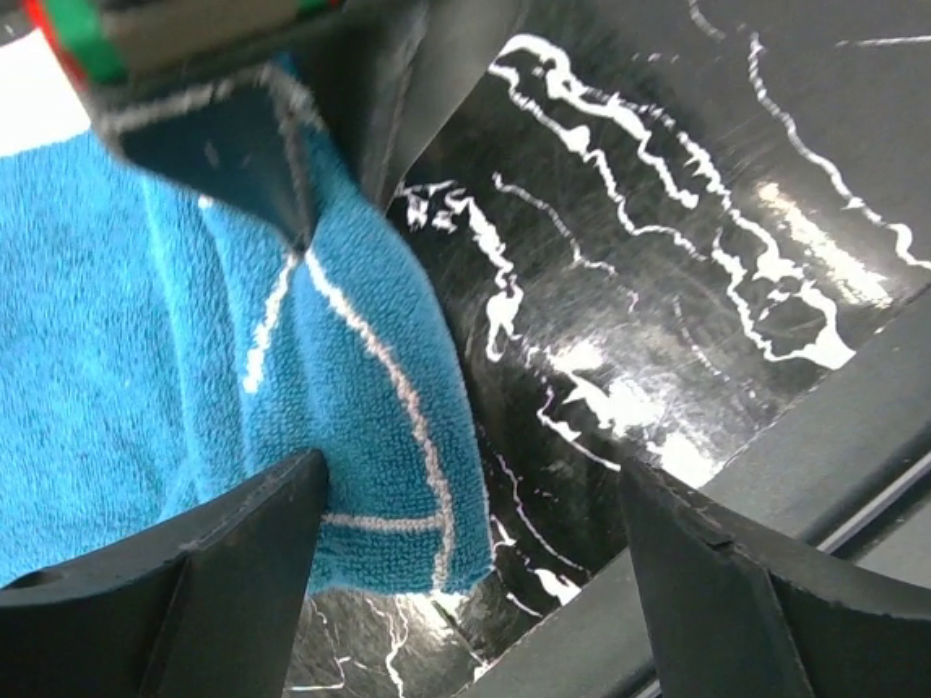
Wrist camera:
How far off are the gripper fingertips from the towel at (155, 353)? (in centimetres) 10.5
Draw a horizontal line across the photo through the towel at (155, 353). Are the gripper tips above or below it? below
